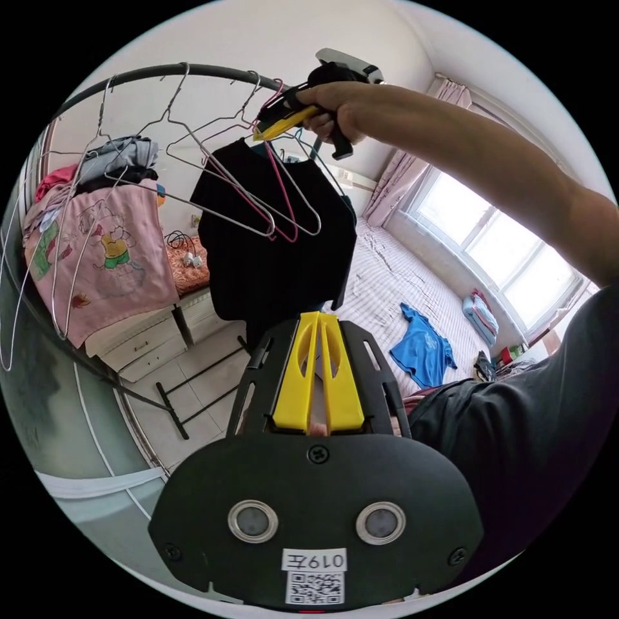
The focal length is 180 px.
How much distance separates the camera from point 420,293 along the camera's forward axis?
6.853 ft

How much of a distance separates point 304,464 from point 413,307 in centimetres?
211.2

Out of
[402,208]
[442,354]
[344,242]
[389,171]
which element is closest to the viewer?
[344,242]

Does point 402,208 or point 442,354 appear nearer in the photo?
point 442,354

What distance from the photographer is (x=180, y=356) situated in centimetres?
154.8

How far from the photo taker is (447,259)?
2566 millimetres

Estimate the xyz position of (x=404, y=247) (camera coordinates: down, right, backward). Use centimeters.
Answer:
(-120.2, 165.3, -293.9)

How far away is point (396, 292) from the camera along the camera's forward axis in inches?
74.14

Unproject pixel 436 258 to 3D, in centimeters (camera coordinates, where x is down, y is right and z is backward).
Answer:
(-97.2, 216.8, -268.5)

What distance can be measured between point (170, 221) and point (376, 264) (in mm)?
2186

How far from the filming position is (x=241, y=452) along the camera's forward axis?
4.6cm

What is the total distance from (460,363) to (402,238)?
237.5cm

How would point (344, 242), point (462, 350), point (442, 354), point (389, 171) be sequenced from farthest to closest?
1. point (389, 171)
2. point (462, 350)
3. point (442, 354)
4. point (344, 242)

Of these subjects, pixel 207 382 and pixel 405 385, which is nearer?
pixel 405 385

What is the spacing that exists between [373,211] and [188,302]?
3.174 m

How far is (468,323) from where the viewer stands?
7.234ft

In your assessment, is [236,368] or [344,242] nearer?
[344,242]

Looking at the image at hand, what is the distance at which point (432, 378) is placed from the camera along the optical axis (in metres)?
1.285

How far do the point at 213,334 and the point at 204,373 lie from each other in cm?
44.1

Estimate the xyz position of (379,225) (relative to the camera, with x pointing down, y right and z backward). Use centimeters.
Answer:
(-162.5, 121.5, -300.3)

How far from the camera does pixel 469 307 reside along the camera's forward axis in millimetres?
2250

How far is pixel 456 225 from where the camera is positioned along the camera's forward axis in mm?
2313

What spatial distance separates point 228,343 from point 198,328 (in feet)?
1.261
